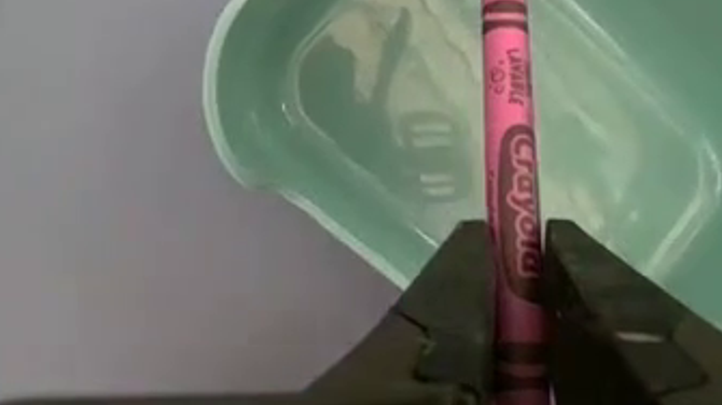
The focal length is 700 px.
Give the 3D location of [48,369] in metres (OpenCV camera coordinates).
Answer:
(-0.081, 0.043, 0.199)

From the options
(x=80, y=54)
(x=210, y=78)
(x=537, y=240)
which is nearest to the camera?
(x=537, y=240)

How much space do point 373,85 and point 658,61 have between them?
3.28 inches

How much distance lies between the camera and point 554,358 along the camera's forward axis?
93mm

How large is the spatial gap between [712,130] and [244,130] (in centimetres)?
14.0

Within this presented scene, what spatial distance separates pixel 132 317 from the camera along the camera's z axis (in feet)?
0.66

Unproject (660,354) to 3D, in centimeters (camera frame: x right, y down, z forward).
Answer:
(2.8, 1.4, 6.3)

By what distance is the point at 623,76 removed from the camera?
201mm

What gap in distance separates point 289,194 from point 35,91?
0.08m

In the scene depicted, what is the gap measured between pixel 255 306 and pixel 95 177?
54 mm

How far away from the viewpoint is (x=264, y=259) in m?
0.20

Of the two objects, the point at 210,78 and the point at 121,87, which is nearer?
the point at 210,78

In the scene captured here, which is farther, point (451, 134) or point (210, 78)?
point (451, 134)

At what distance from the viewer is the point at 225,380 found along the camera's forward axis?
0.674ft

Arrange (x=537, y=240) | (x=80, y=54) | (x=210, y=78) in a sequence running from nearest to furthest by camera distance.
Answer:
(x=537, y=240), (x=210, y=78), (x=80, y=54)

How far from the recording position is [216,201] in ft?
0.65

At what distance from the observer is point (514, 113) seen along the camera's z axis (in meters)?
0.11

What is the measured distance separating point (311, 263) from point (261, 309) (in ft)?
0.06

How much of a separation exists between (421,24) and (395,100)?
0.074 feet

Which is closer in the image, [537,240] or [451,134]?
[537,240]

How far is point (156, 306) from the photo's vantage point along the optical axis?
20.0 centimetres

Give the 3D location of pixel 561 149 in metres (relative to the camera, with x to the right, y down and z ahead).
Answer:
(0.060, -0.016, 0.204)

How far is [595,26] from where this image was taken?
0.20 metres
